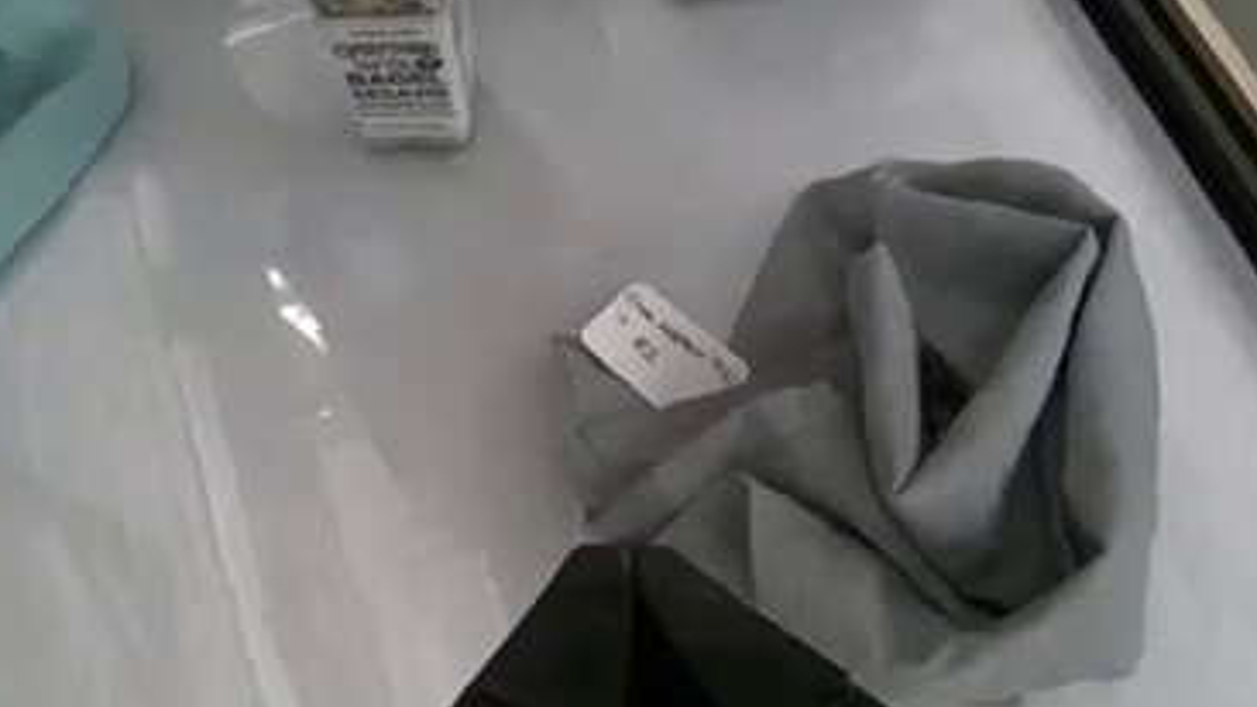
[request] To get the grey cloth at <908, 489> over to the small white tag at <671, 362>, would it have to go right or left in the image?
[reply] Left
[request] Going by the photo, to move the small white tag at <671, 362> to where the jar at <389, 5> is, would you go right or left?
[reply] Left
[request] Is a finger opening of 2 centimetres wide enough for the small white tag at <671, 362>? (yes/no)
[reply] No
